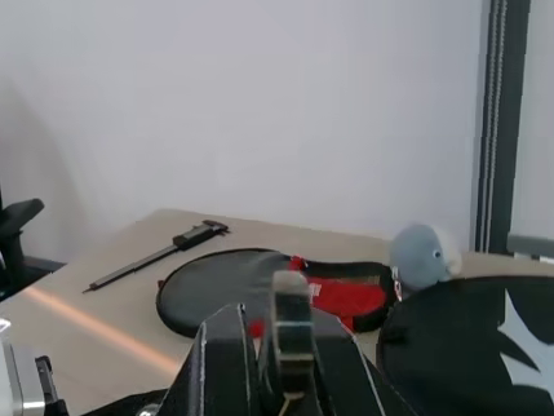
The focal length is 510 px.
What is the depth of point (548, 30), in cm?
60.5
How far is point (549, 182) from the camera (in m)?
0.67
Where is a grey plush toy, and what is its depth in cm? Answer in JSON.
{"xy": [425, 256], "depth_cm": 50.3}
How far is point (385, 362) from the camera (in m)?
0.43
